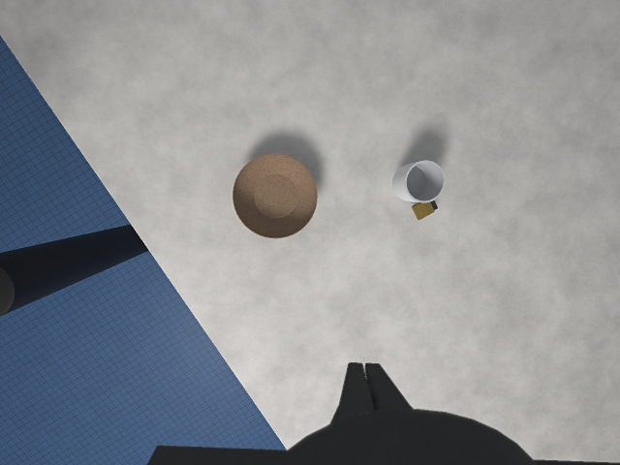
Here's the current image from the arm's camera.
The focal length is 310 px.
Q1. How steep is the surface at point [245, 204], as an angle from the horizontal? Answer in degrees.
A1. 45°.

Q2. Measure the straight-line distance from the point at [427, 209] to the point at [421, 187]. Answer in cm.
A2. 4 cm.

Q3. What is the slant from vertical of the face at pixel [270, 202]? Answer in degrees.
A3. 90°.

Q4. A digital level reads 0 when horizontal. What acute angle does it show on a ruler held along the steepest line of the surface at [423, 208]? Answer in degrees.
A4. 1°.

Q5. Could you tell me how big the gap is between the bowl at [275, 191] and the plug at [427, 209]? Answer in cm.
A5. 15 cm.

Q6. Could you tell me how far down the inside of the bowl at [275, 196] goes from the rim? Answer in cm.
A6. 3 cm.

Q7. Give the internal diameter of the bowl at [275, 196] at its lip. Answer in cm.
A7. 12 cm.

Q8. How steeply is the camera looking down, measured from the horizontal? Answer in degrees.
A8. 81°.

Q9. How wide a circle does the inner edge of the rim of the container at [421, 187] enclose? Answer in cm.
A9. 5 cm.

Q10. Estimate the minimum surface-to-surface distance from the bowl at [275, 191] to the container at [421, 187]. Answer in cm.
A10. 12 cm.

